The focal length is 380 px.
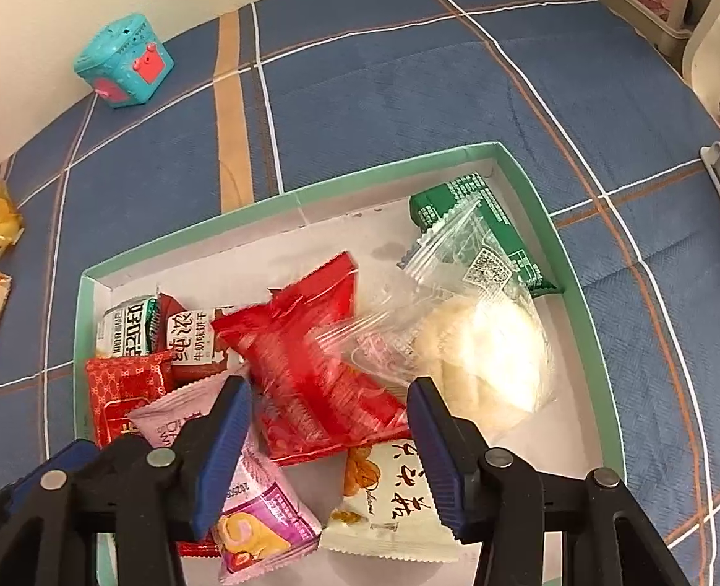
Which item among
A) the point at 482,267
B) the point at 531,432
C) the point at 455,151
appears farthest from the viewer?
the point at 455,151

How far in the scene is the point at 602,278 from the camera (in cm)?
18.6

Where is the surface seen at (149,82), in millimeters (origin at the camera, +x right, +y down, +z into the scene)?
(-220, -226, 314)

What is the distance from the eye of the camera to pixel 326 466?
18.0 cm

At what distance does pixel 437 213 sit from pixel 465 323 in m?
0.076

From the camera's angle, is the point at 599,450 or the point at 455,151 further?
the point at 455,151

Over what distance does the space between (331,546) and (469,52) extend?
35.0 centimetres

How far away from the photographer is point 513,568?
0.048m

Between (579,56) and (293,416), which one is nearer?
(293,416)

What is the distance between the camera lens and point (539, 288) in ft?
0.561

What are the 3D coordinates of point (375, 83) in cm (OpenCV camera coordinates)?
(1.5, -16.0, 26.1)

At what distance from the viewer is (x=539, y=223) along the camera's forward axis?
0.181 meters

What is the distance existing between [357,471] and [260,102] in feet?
0.908

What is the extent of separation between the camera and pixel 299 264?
221 mm

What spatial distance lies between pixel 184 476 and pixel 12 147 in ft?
2.152

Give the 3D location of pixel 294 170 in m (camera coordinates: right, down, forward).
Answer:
(-0.044, -0.084, 0.248)

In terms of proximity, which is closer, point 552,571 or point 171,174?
point 552,571

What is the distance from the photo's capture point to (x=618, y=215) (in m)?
0.196

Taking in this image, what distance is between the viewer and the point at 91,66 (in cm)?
25.7

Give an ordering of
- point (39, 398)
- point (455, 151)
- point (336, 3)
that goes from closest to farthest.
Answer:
point (455, 151), point (39, 398), point (336, 3)

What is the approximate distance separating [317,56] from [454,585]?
389mm

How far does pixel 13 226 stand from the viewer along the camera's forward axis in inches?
11.11

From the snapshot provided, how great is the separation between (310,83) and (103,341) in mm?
247
